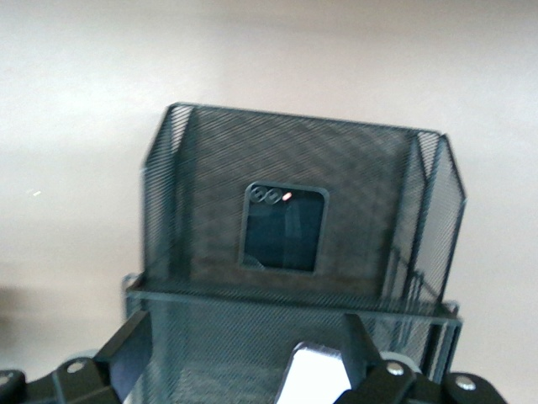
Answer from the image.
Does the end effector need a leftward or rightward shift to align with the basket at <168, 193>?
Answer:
left
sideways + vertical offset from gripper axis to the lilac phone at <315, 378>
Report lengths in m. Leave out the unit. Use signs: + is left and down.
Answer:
[-0.047, 0.091]
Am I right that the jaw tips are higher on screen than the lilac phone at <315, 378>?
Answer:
yes
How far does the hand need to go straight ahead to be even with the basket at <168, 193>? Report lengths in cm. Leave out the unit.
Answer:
13.7
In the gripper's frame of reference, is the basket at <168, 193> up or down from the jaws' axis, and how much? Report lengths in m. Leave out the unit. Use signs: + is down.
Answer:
-0.053
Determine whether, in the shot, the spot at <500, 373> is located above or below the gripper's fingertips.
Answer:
below
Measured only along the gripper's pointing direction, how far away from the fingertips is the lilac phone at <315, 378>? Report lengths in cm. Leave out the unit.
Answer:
8.4
